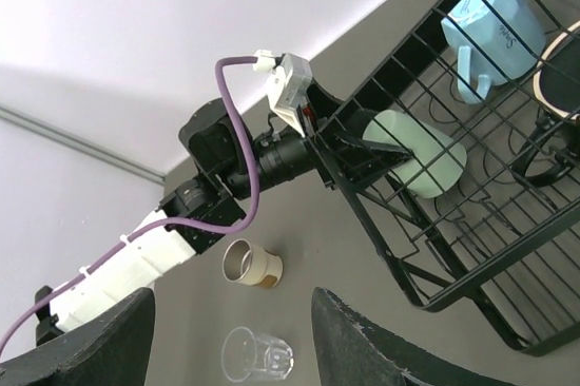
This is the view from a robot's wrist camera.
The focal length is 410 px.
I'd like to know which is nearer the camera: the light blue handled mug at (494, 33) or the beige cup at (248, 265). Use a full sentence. Depth-wise, of the light blue handled mug at (494, 33) and the beige cup at (248, 265), the nearer is the light blue handled mug.
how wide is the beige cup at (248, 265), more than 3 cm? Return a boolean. True
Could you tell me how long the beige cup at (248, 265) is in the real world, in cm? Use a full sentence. In the real world, the longest dimension of the beige cup at (248, 265) is about 10.7 cm.
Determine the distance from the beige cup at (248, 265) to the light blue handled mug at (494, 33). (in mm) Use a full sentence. As the crow flies, the beige cup at (248, 265) to the light blue handled mug at (494, 33) is 500 mm.
